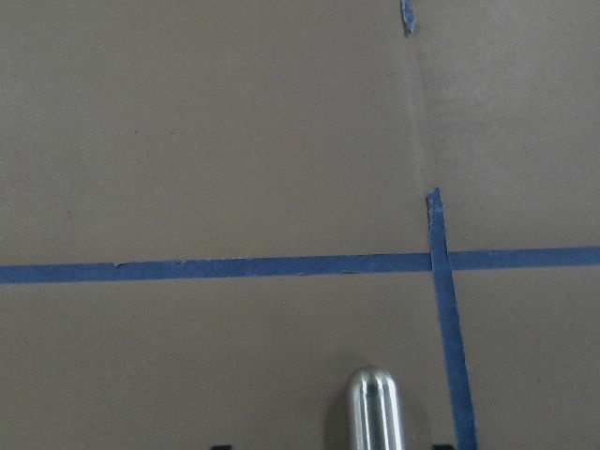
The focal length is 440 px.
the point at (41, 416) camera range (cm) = 20.3
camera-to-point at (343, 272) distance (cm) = 22.4
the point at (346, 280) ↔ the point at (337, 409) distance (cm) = 6.1
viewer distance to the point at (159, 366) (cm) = 21.0
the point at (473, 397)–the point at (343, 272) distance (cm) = 8.4
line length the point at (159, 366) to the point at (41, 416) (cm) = 5.8
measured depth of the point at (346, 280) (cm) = 22.2
